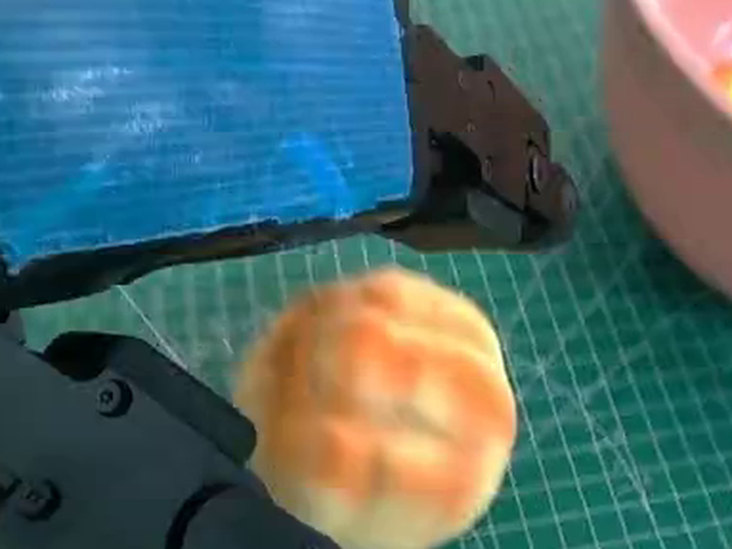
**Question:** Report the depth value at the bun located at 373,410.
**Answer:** 13.5 cm

